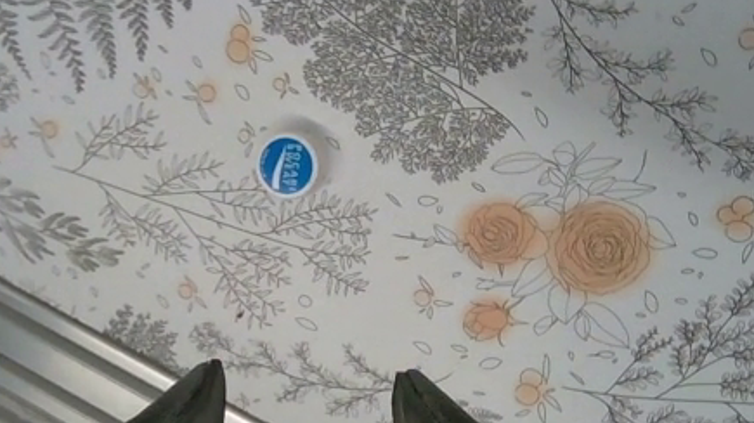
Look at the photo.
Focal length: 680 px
(1) How wide must the gripper open to fit around the blue cap? Reply in plain English.
Solution: A grasp on the blue cap requires a jaw opening of about 0.026 metres.
(2) How much is the distance from the blue cap located at (293, 167) to the aluminium rail located at (103, 380)? Reply in plain English.
Solution: A straight line from the blue cap to the aluminium rail would be 0.165 metres long.
(3) Give the depth of the blue cap relative to the camera. Reply in plain English.
Solution: The blue cap lies at roughly 0.296 metres from the camera.
(4) Say the depth of the aluminium rail. Reply in plain English.
Solution: Relative to the camera, the aluminium rail sits at a depth of 0.371 metres.
